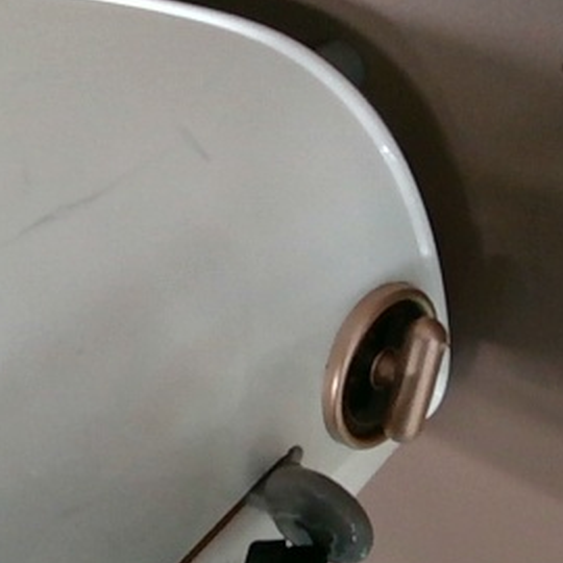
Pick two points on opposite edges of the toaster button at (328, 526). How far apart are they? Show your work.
True size ≈ 2.4 cm
Opposite edges: (270, 476), (365, 557)
Size in pixels = √((365 − 270)² + (557 − 476)²) = 125 px
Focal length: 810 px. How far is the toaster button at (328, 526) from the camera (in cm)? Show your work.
Distance from the camera = focal length × true size / size in pixels = 810 × 2.4 / 125 = 15.6 cm
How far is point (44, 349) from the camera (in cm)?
13.6
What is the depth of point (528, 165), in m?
0.178
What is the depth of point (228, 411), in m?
0.155
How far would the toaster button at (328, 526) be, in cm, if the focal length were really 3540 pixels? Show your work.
Distance from the camera = focal length × true size / size in pixels = 3540 × 2.4 / 125 = 68.0 cm
